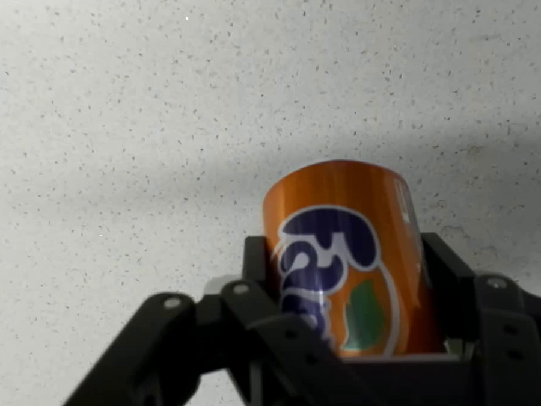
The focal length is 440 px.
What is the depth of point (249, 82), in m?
0.300
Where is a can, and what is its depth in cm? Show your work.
Location: (340, 186)
Edges: (277, 278), (422, 247)
Size in pixels = √((422 − 277)² + (278 − 247)²) = 148 px
Real size ≈ 4.9 cm
Depth = focal length × real size / size in pixels = 440 × 4.9 / 148 = 14.6 cm
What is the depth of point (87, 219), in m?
0.360
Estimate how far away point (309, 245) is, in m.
0.140
